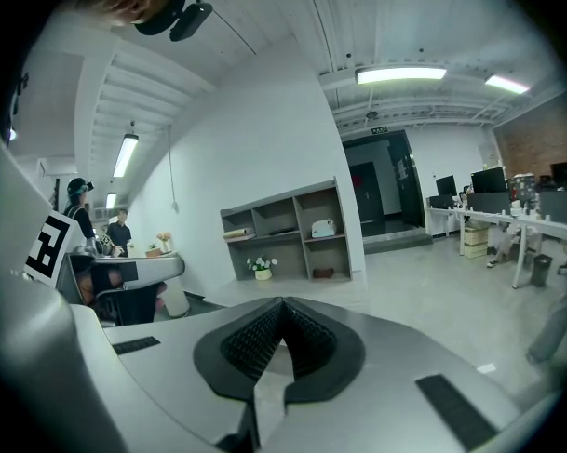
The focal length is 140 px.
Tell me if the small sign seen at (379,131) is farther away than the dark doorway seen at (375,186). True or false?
False

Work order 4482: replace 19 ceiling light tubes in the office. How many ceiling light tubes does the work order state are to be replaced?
19 tubes

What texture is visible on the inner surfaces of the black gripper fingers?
The inner surfaces have a fine, grid-like raised texture.

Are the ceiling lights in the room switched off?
No, they are on.

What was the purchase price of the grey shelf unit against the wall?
The photo does not show the price of the shelf unit, so it cannot be determined.

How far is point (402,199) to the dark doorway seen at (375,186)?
1.10 m

